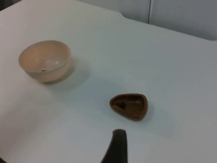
Measured from the camera, is the surface at x=10, y=14 farther than the bowl near x=45, y=60?
yes
Please tell me whether the surface at x=216, y=54 or the cup near x=129, y=106 is farther from the camera. Reply in plain English.
Of the surface at x=216, y=54 and the cup near x=129, y=106, the one with the larger depth is the surface at x=216, y=54.
How far away does the surface at x=13, y=9 sit from the point where this was shot? Reply in plain English.
The image puts the surface at x=13, y=9 at a depth of 94.4 cm.
distance camera the surface at x=171, y=17
Reply in plain English.
The camera depth at the surface at x=171, y=17 is 77.4 cm.
Distance from camera: which is greater, the surface at x=90, y=33 or the surface at x=200, y=63? Reply in plain English.
Ranking the surface at x=90, y=33 and the surface at x=200, y=63 by depth, the farther comes out as the surface at x=90, y=33.
What depth would a depth sensor at the camera report for the surface at x=89, y=80? Reply in plain English.
The surface at x=89, y=80 is at a depth of 60.7 cm.
